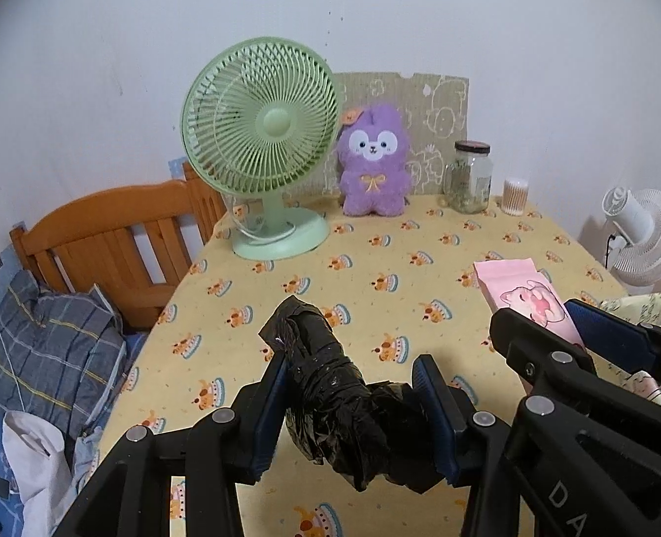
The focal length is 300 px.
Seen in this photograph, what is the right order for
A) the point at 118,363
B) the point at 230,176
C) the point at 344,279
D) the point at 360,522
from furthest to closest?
the point at 118,363
the point at 344,279
the point at 230,176
the point at 360,522

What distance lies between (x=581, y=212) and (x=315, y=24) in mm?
853

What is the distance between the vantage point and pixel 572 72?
1.470ft

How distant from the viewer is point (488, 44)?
1.501 feet

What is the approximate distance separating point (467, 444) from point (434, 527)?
0.536ft

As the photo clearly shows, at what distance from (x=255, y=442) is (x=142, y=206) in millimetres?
757

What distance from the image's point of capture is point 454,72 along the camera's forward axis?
50.8 cm

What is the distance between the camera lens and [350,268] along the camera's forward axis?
43.1 cm

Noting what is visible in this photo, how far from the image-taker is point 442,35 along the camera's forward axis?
463 mm

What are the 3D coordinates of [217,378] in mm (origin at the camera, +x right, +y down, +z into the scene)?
(-118, 111, 283)

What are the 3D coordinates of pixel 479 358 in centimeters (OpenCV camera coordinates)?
(14.9, 9.1, 26.9)

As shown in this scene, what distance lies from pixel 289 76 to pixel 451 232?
0.362 meters

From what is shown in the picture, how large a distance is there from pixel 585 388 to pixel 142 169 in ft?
2.693

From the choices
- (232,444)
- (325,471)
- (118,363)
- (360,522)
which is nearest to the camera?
(232,444)

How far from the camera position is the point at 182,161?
0.610m

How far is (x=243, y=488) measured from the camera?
0.184 metres

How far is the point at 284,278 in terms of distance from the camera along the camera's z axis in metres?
0.424

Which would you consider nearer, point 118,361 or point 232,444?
point 232,444

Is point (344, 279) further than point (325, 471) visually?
Yes

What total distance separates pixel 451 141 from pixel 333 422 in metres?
0.664

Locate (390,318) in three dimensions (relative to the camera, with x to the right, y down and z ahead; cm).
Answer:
(6.8, 5.7, 33.5)

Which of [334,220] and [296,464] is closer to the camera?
[296,464]

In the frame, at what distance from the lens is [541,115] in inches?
20.82
